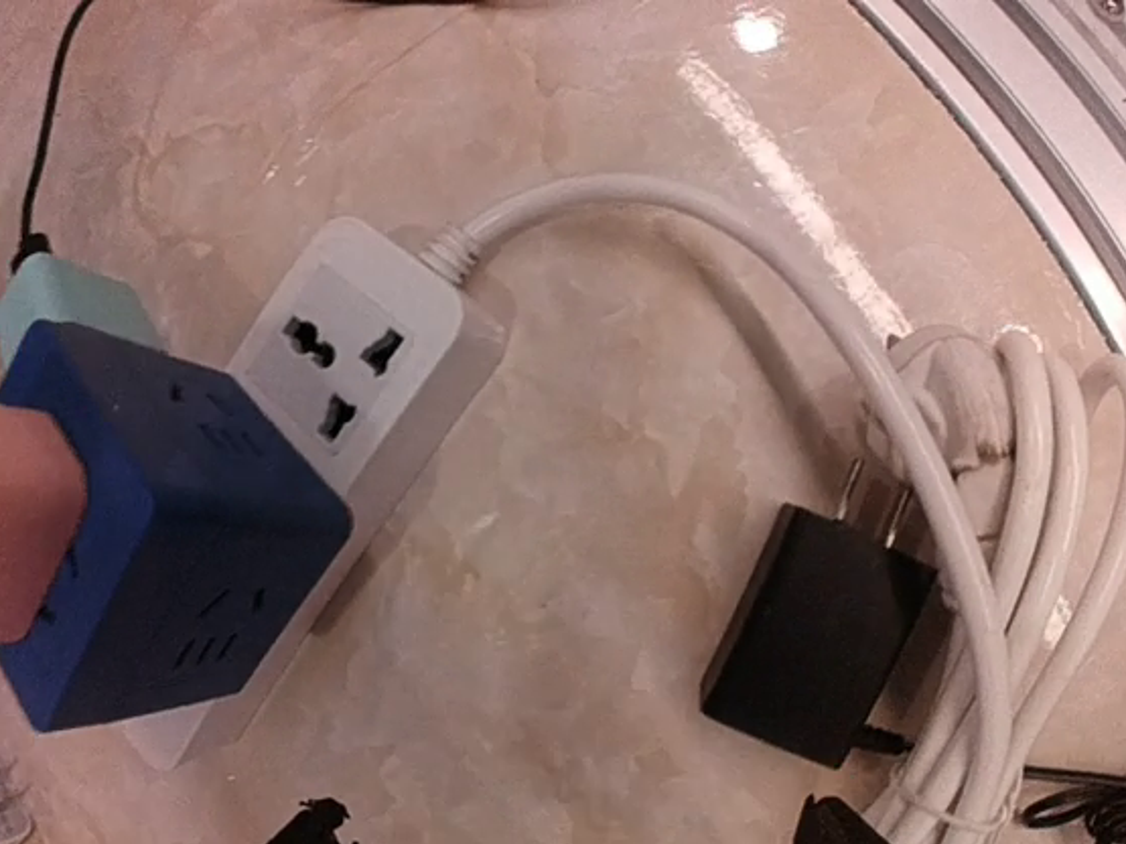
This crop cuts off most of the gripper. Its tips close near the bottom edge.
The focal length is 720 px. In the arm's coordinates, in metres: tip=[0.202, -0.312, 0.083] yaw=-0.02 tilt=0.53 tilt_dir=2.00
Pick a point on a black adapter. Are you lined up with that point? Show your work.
Black adapter: at (810, 629)
Where the gripper would land: (647, 695)
Error right in the image ≈ 0.038 m
Error up in the image ≈ 0.021 m
Image right, in the arm's axes = (cos(yaw), sin(yaw)) = (cos(-0.02), sin(-0.02)) = (1.000, -0.020)
Image up, in the arm's axes = (-sin(yaw), cos(yaw)) = (0.020, 1.000)
Move = error right * image right + error up * image up = 0.038 * (1.000, -0.020) + 0.021 * (0.020, 1.000) = (0.038, 0.020) m
New position = tip + move = (0.202, -0.312) + (0.038, 0.020) = (0.240, -0.292) m
Length of the move = sqrt(0.038^2 + 0.020^2) = 0.043 m
Lined up (within 0.02 m)? 0.043 >= 0.02, so no
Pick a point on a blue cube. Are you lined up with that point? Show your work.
Blue cube: at (173, 528)
Where the gripper would land: (647, 695)
Error right in the image ≈ -0.062 m
Error up in the image ≈ 0.046 m
Image right, in the arm's axes = (cos(yaw), sin(yaw)) = (cos(-0.02), sin(-0.02)) = (1.000, -0.020)
Image up, in the arm's axes = (-sin(yaw), cos(yaw)) = (0.020, 1.000)
Move = error right * image right + error up * image up = -0.062 * (1.000, -0.020) + 0.046 * (0.020, 1.000) = (-0.061, 0.047) m
New position = tip + move = (0.202, -0.312) + (-0.061, 0.047) = (0.141, -0.265) m
Length of the move = sqrt((-0.061)^2 + 0.047^2) = 0.077 m
Lined up (within 0.02 m)? 0.077 >= 0.02, so no
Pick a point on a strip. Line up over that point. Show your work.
Strip: at (345, 376)
Where the gripper would land: (647, 695)
Error right in the image ≈ -0.063 m
Error up in the image ≈ 0.078 m
Image right, in the arm's axes = (cos(yaw), sin(yaw)) = (cos(-0.02), sin(-0.02)) = (1.000, -0.020)
Image up, in the arm's axes = (-sin(yaw), cos(yaw)) = (0.020, 1.000)
Move = error right * image right + error up * image up = -0.063 * (1.000, -0.020) + 0.078 * (0.020, 1.000) = (-0.061, 0.079) m
New position = tip + move = (0.202, -0.312) + (-0.061, 0.079) = (0.141, -0.233) m
Length of the move = sqrt((-0.061)^2 + 0.079^2) = 0.100 m
Already lined up (within 0.02 m)? 0.100 >= 0.02, so no
